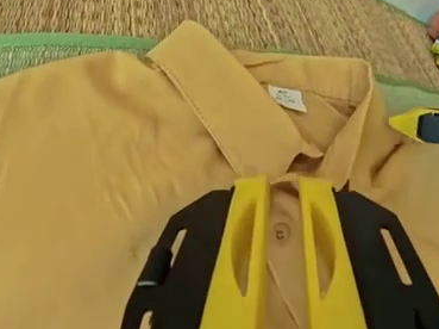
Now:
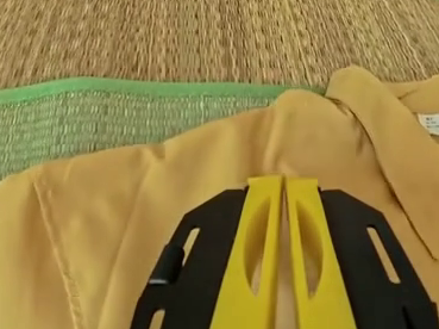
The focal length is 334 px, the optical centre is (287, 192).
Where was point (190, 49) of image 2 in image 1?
[15, 3]
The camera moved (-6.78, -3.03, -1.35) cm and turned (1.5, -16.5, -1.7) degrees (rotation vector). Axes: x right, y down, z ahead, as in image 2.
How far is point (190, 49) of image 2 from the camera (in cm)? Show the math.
In image 1: (15, 3)
Lens distortion: too large to triangulate
Depth by eye ≈ 25.3 cm
